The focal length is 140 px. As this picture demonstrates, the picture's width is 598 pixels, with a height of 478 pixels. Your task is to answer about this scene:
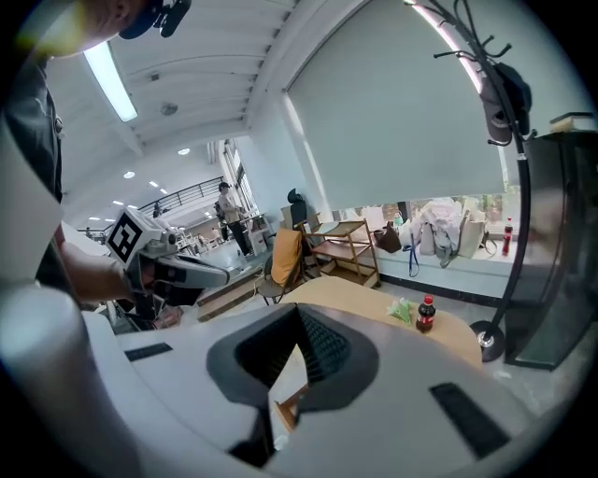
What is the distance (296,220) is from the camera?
73.74 inches

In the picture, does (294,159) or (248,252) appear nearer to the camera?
(294,159)

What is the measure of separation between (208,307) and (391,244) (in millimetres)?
2361

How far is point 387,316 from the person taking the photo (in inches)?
19.49

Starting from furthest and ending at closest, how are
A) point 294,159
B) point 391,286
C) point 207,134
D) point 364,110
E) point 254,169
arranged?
1. point 254,169
2. point 207,134
3. point 294,159
4. point 391,286
5. point 364,110

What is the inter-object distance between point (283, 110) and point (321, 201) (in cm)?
132.9

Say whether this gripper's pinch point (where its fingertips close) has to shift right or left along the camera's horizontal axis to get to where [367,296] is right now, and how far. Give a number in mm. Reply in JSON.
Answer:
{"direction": "right", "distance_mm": 360}

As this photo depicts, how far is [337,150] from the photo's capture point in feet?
4.457

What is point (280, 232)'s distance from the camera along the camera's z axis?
1.375 metres

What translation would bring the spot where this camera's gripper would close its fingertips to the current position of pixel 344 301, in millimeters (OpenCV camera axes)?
(246, 295, 587)

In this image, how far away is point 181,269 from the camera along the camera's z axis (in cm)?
16.1

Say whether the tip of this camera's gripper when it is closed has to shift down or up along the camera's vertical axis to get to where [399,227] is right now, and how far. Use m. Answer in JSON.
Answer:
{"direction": "up", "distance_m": 0.124}

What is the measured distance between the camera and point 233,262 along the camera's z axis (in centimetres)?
289.7

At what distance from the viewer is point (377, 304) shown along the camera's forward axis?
0.581 meters

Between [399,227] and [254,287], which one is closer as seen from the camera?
[399,227]

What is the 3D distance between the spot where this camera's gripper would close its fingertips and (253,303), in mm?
1905

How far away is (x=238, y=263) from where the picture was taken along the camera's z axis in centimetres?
275.3

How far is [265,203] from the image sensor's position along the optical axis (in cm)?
313.1

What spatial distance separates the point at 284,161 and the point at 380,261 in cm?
175.9

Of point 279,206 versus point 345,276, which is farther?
point 279,206

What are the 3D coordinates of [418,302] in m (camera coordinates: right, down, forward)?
(0.970, 0.542, 0.890)

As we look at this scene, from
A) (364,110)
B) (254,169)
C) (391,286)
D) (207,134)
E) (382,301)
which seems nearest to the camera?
(382,301)

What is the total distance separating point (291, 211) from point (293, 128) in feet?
3.711

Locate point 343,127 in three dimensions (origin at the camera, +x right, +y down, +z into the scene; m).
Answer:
(0.438, -1.078, 1.169)

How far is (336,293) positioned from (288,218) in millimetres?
1778

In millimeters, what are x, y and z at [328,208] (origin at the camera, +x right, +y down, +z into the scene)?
(390, -364, 1849)

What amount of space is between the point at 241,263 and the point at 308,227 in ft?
6.118
